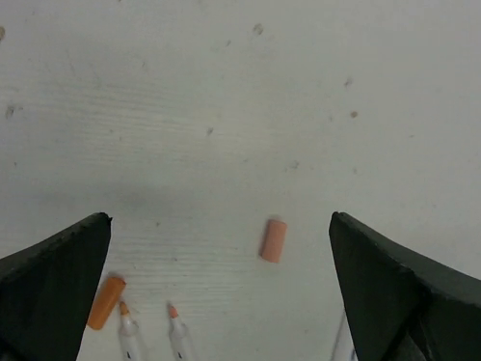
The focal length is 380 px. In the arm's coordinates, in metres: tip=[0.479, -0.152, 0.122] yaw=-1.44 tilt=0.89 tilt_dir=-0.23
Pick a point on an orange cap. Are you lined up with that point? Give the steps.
Orange cap: pixel (107, 298)
Where the gripper would land, going straight down: (162, 189)
Gap right in the picture ≈ -0.037 m
Gap up in the picture ≈ -0.066 m
Picture right, in the arm's axes = (cos(yaw), sin(yaw)) = (cos(-1.44), sin(-1.44)) = (0.130, -0.991)
Picture up, in the arm's axes = (-sin(yaw), cos(yaw)) = (0.991, 0.130)
Move = gap right × picture right + gap up × picture up = -0.037 × (0.130, -0.991) + (-0.066) × (0.991, 0.130) = (-0.070, 0.028) m
Goal = tip + move = (0.479, -0.152) + (-0.070, 0.028) = (0.409, -0.124) m
Length of the move = √((-0.070)² + 0.028²) = 0.075 m
Lined up (within 0.02 m)? 0.075 ≥ 0.02, so no
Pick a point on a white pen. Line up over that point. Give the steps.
White pen: pixel (135, 354)
Where the gripper would land, going straight down: (162, 189)
Gap right in the picture ≈ -0.020 m
Gap up in the picture ≈ -0.106 m
Picture right, in the arm's axes = (cos(yaw), sin(yaw)) = (cos(-1.44), sin(-1.44)) = (0.130, -0.991)
Picture up, in the arm's axes = (-sin(yaw), cos(yaw)) = (0.991, 0.130)
Move = gap right × picture right + gap up × picture up = -0.020 × (0.130, -0.991) + (-0.106) × (0.991, 0.130) = (-0.108, 0.006) m
Goal = tip + move = (0.479, -0.152) + (-0.108, 0.006) = (0.371, -0.146) m
Length of the move = √((-0.108)² + 0.006²) = 0.108 m
Already lined up (within 0.02 m)? 0.108 ≥ 0.02, so no
